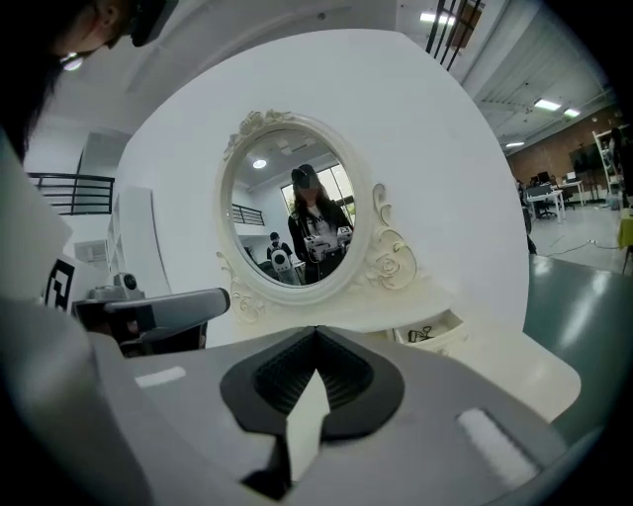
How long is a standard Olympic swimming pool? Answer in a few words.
50 metres long
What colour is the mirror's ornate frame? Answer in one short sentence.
The mirror's frame is a creamy white.
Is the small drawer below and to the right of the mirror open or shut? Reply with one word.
Open
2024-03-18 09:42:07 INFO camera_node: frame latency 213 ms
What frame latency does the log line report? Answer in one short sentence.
The log reports a frame latency of 213 ms.
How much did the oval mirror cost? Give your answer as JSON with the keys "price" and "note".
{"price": null, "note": "The photo doesn't show what the mirror cost."}
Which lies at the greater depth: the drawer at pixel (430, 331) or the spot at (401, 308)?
spot at (401, 308)
